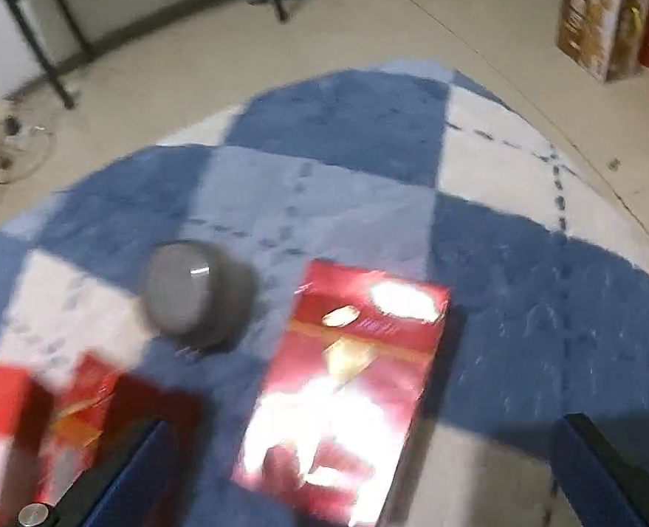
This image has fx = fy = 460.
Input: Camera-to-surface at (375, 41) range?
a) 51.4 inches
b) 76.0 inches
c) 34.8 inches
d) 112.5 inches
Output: a)
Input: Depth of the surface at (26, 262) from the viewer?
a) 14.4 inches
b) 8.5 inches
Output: a)
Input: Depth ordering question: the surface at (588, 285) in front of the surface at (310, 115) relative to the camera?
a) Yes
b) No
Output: a)
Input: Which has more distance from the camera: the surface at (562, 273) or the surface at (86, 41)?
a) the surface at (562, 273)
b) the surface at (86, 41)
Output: b)
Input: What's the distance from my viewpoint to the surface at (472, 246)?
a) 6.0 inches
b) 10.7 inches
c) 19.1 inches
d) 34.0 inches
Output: b)
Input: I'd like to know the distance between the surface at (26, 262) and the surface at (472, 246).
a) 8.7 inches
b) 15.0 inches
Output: b)
